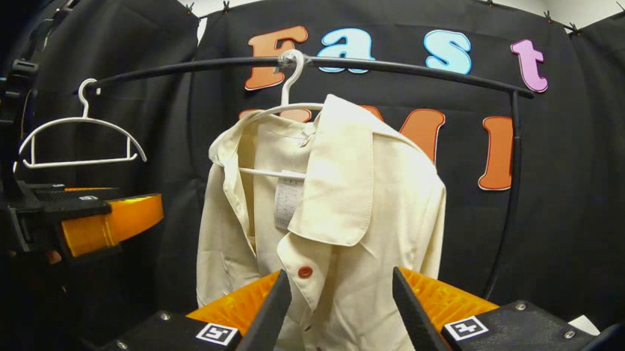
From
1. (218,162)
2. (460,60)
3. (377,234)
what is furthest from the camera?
(460,60)

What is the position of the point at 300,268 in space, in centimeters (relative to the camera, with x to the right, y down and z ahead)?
(-1.7, 13.1, 27.6)

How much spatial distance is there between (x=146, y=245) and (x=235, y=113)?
34.05 inches

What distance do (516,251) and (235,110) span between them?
1470 millimetres

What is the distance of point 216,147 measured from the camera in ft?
1.423

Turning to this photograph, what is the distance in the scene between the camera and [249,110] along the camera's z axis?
1.014 meters

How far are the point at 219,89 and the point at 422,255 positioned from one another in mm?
1170

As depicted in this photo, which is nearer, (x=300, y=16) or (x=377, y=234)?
(x=377, y=234)

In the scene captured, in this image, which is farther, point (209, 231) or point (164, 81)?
point (164, 81)

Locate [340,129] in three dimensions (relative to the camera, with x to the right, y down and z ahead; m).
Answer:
(0.032, -0.061, 0.273)

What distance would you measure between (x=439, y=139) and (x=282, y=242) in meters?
0.772

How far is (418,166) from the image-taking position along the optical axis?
8.89 inches

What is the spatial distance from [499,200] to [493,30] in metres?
0.914

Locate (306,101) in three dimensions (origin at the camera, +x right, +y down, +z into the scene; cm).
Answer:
(-2.7, -34.3, 94.3)

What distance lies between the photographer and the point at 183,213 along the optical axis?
1.102 m

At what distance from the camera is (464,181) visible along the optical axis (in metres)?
0.778

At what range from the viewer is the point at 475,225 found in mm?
765

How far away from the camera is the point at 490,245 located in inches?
29.27

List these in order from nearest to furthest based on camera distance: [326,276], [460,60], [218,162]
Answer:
[326,276], [218,162], [460,60]

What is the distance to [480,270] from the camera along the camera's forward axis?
75.7 centimetres

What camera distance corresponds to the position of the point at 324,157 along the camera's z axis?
276 mm

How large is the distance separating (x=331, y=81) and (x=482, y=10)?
0.941 metres

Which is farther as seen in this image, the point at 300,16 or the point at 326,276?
the point at 300,16
